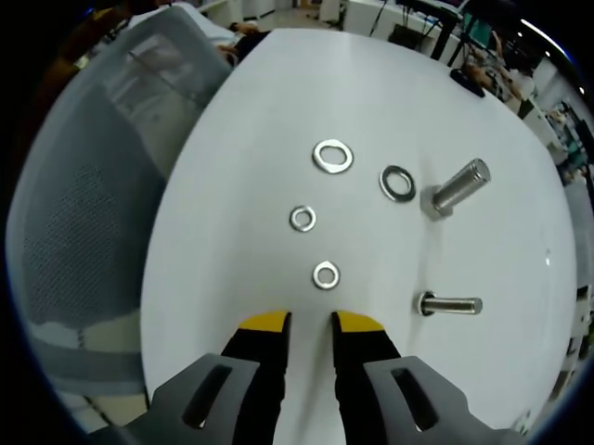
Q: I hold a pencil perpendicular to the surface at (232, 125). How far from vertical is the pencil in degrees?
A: 0
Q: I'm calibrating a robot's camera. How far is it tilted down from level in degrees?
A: 72
